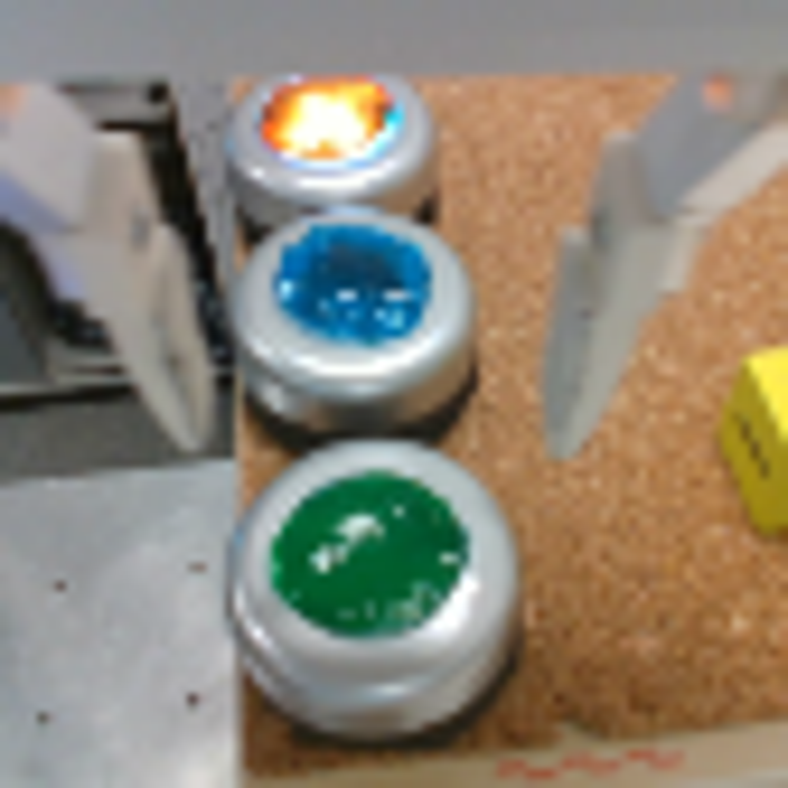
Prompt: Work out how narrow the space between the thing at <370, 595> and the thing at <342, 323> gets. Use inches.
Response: 0.5in

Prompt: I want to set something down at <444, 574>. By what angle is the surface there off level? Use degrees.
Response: 16 deg

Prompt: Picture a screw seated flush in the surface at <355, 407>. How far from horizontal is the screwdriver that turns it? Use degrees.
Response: 9 deg

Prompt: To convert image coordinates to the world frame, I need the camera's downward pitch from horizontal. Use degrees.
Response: 53 deg

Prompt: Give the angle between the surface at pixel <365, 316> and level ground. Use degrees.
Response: 15 deg

